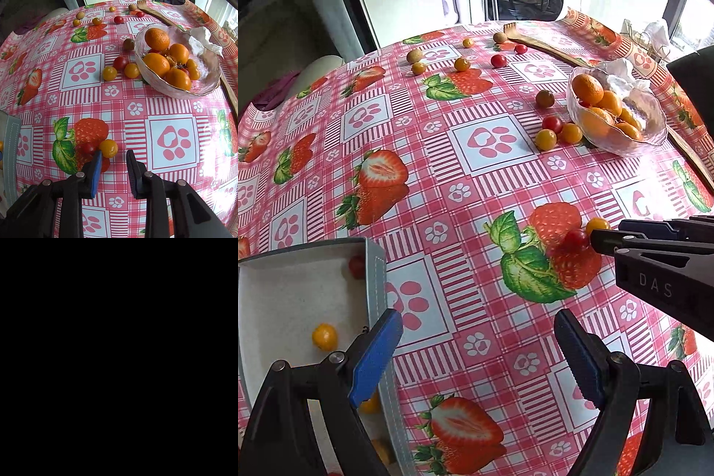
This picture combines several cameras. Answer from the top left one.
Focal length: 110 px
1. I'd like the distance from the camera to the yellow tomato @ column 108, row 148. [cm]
The depth of the yellow tomato @ column 108, row 148 is 12.2 cm.
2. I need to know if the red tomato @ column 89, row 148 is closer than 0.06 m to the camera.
no
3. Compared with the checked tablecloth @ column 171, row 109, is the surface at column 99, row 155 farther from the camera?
no
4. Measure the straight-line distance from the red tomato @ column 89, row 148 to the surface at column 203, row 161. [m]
Measured in 3D, the distance from the red tomato @ column 89, row 148 to the surface at column 203, row 161 is 0.161 m.
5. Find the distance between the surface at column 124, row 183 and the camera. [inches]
The surface at column 124, row 183 is at a depth of 4.9 in.
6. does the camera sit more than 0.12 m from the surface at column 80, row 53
yes
